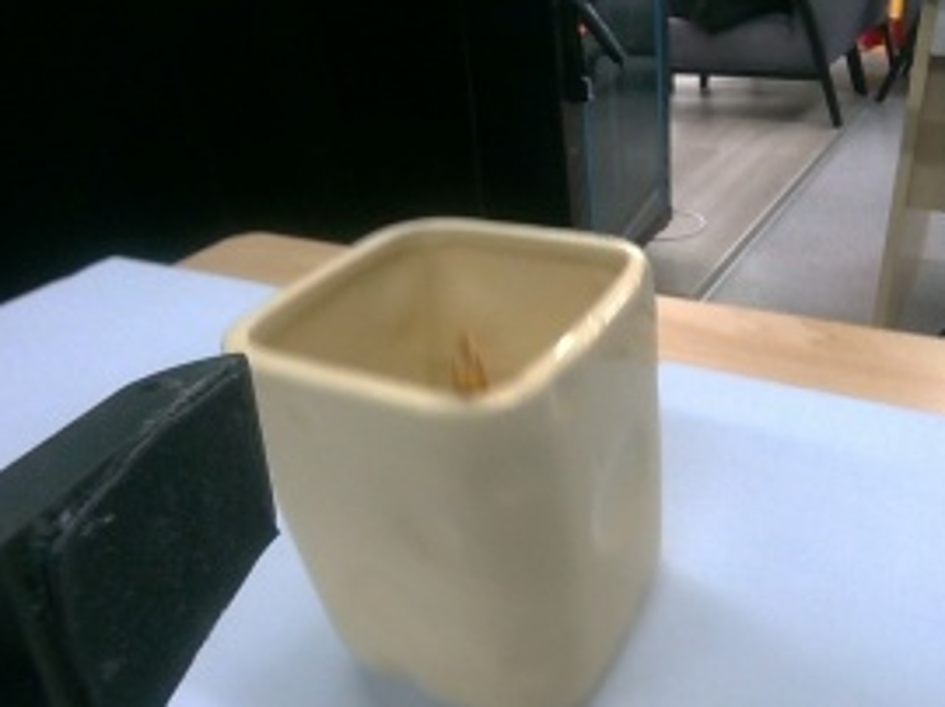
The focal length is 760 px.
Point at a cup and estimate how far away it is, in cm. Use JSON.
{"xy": [453, 355], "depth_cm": 23.5}
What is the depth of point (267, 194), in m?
1.353
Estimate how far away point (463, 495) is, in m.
0.154
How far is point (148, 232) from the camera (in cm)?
121.8
